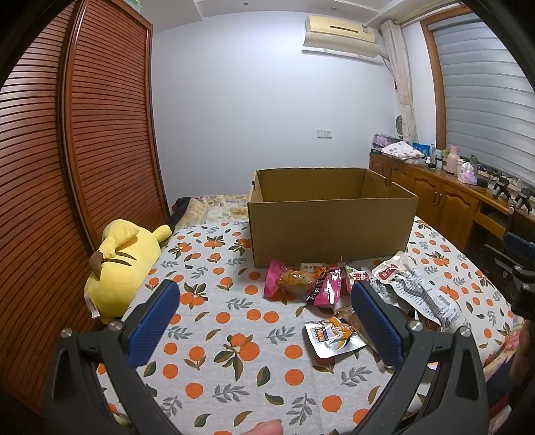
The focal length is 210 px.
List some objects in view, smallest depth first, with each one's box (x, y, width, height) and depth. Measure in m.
- white snack packet: [305, 315, 62, 44], 0.203 m
- pink snack bag: [306, 268, 36, 38], 0.258 m
- white snack packet: [372, 251, 92, 81], 0.261 m
- pink snack bag: [264, 260, 63, 40], 0.277 m
- brown cardboard box: [248, 168, 170, 100], 0.305 m
- white snack packet: [300, 263, 25, 10], 0.326 m
- yellow plush toy: [85, 220, 87, 104], 0.525 m
- brown wooden cabinet: [411, 173, 30, 53], 1.278 m
- white folded cloth: [382, 141, 42, 19], 1.621 m

